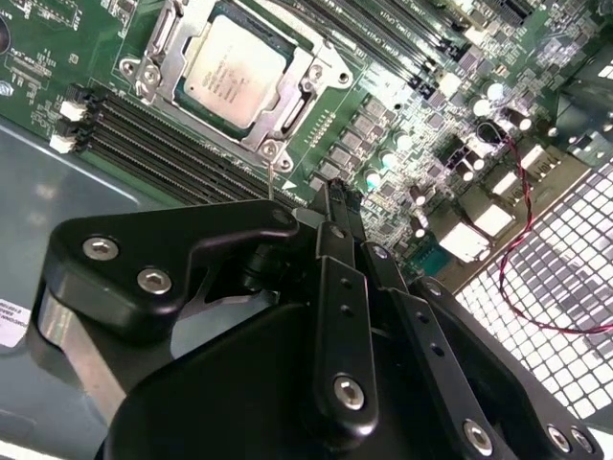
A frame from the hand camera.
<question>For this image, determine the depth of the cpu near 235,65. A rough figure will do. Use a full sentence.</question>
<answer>Measured from the camera, the cpu near 235,65 is 7in away.</answer>
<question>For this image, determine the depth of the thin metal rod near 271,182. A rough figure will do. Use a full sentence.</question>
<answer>Measured from the camera, the thin metal rod near 271,182 is 9in away.</answer>
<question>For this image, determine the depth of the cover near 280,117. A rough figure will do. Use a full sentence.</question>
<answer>Measured from the camera, the cover near 280,117 is 8in away.</answer>
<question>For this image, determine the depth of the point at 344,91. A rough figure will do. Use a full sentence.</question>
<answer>Measured from the camera, the point at 344,91 is 8in away.</answer>
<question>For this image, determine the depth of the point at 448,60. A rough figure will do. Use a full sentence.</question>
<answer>Measured from the camera, the point at 448,60 is 7in away.</answer>
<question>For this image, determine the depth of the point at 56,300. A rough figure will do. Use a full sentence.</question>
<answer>Measured from the camera, the point at 56,300 is 3in away.</answer>
